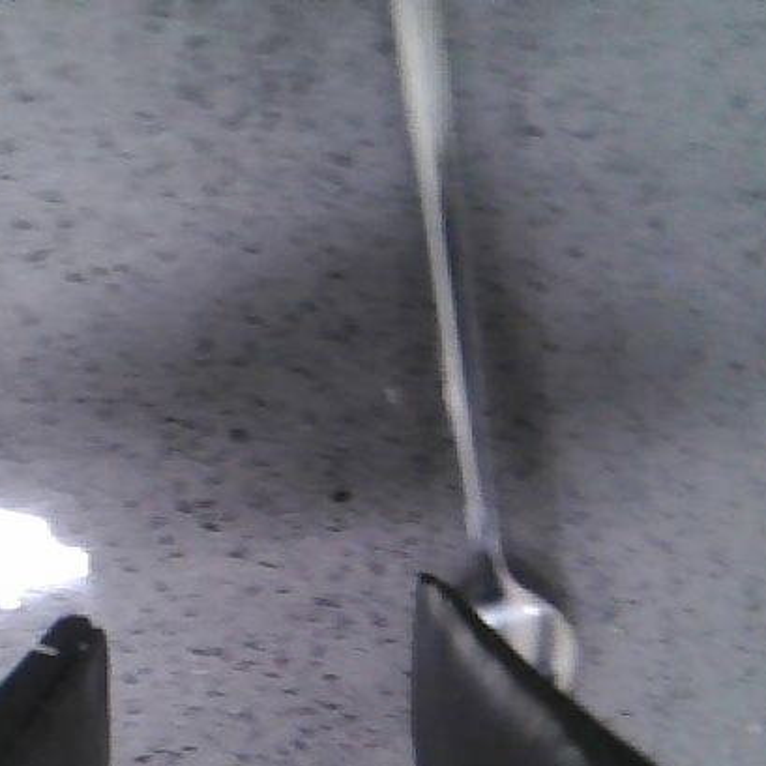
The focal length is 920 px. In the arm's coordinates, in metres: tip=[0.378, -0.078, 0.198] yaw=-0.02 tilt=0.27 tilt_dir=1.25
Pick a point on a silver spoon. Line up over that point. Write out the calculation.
Silver spoon: at (536, 628)
Going straight down, the gripper lands at: (236, 534)
Offset right in the picture ≈ 0.069 m
Offset up in the picture ≈ -0.026 m
Picture right, in the arm's axes = (cos(yaw), sin(yaw)) = (cos(-0.02), sin(-0.02)) = (1.000, -0.020)
Picture up, in the arm's axes = (-sin(yaw), cos(yaw)) = (0.020, 1.000)
Move = offset right × picture right + offset up × picture up = 0.069 × (1.000, -0.020) + (-0.026) × (0.020, 1.000) = (0.068, -0.027) m
Goal = tip + move = (0.378, -0.078) + (0.068, -0.027) = (0.446, -0.105) m
Length of the move = √(0.068² + (-0.027)²) = 0.073 m
Lined up to begin with (within 0.02 m)? 0.073 ≥ 0.02, so no
